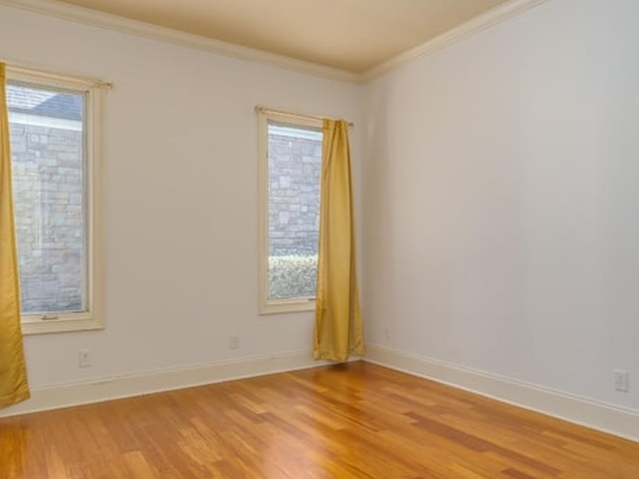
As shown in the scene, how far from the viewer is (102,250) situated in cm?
403

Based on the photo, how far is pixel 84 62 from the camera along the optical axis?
4.04m

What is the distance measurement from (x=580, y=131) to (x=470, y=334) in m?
1.75

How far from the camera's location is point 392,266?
491cm

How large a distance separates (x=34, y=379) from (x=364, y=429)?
94.6 inches

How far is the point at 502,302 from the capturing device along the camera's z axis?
12.3 feet

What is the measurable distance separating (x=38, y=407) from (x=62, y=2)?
294cm

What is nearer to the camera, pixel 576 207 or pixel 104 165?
pixel 576 207

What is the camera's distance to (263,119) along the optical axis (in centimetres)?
479

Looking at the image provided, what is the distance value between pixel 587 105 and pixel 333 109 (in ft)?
8.60

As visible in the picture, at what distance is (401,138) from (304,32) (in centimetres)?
131

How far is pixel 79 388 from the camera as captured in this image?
3.88m

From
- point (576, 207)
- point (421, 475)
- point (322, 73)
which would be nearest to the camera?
point (421, 475)

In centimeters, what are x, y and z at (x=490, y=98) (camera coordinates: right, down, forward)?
(135, -111, 392)

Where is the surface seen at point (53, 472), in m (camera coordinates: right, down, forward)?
(-1.36, 1.21, 2.68)

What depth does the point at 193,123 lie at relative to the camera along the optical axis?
4442mm

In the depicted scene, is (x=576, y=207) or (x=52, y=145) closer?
(x=576, y=207)

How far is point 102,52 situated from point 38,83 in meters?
0.53

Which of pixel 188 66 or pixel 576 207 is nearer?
pixel 576 207

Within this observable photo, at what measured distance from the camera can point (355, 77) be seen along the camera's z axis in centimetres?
531

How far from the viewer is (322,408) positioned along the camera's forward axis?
11.9 ft

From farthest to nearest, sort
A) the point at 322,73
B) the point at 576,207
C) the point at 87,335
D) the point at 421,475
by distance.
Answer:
the point at 322,73
the point at 87,335
the point at 576,207
the point at 421,475

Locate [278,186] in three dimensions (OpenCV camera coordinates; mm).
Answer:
(-381, -511, 4940)
